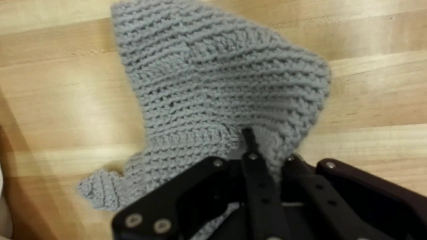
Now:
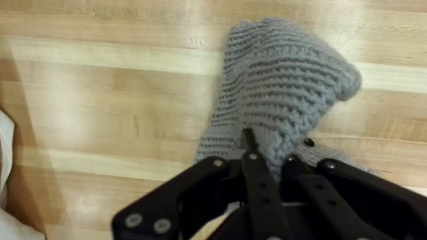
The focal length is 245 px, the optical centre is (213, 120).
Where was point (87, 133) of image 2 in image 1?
[86, 120]
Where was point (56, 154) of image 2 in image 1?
[54, 155]
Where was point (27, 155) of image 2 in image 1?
[21, 163]
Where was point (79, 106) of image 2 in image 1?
[67, 85]
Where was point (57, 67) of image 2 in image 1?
[27, 37]
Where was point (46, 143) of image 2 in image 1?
[38, 143]
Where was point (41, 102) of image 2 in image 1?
[20, 89]
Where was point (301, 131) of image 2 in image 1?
moved
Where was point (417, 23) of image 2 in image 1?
out of view
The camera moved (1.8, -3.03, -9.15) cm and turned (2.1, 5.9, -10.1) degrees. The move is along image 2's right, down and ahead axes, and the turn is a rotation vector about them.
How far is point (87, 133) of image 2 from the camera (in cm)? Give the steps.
In image 1: (86, 120)
Lens distortion: small
Without the rotation = (86, 120) rotated by (-2.1, -5.9, 10.1) degrees = (54, 103)
Parallax in x = 54 - 87 = -33 px
Pixels from centre = 54 - 213 = -159 px
Depth = (focal length * move right - pixels from centre * move ahead) / parallax = (245 * 1.8 - (-159) * (-9.15)) / (-33) = (441 - 1454.85) / (-33) = -1013.85 / (-33) = 30.7 cm
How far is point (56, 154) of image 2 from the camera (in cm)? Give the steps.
In image 1: (54, 155)
Lens distortion: small
Without the rotation = (54, 155) rotated by (-2.1, -5.9, 10.1) degrees = (10, 134)
Parallax in x = 10 - 56 = -46 px
Pixels from centre = 10 - 213 = -203 px
Depth = (focal length * move right - pixels from centre * move ahead) / parallax = (245 * 1.8 - (-203) * (-9.15)) / (-46) = (441 - 1857.45) / (-46) = -1416.45 / (-46) = 30.8 cm
